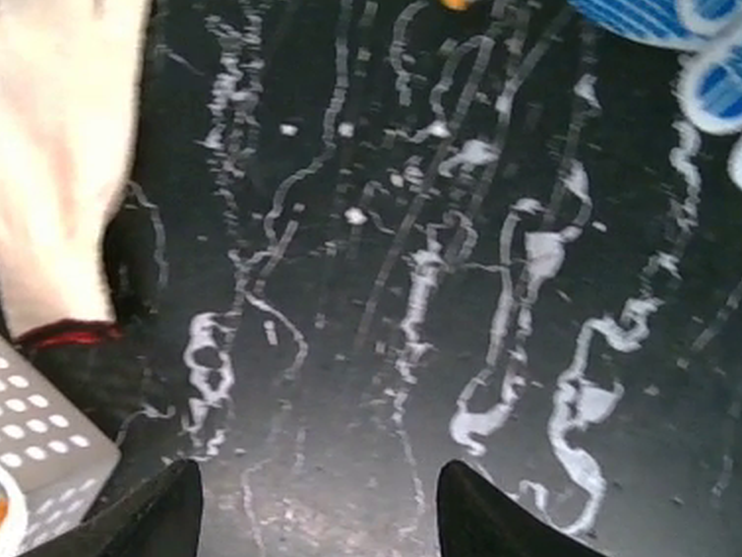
How far off are the gripper fingertips from the glove at (36, 160)? A rough figure will do.
around 12 inches
